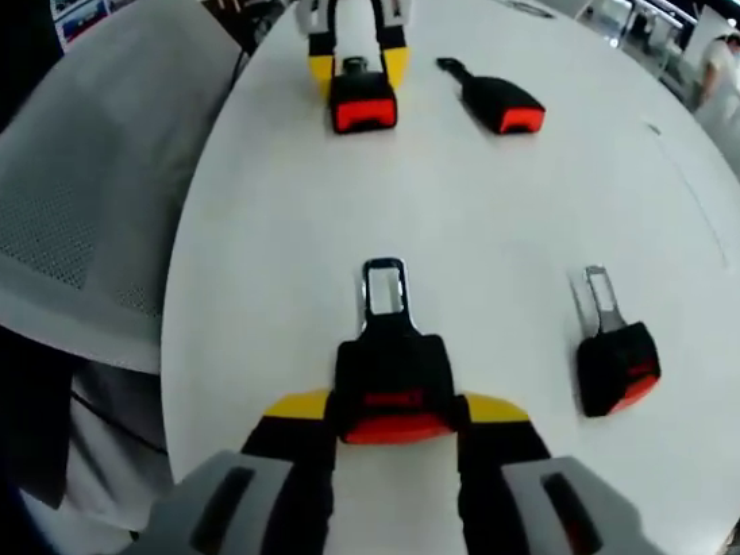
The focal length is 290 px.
What's the depth of the surface at (548,284) in this frame? No need to be exact. 0.15 m.
Where along the depth axis is the surface at (520,268), counting from the camera? No need to be exact. 0.15 m.
Determine whether the surface at (612,161) is positioned at a distance of less than 0.09 m from the camera. No.
In terms of distance to the camera, which is greater: the surface at (540,222) or the surface at (211,88)? The surface at (211,88).
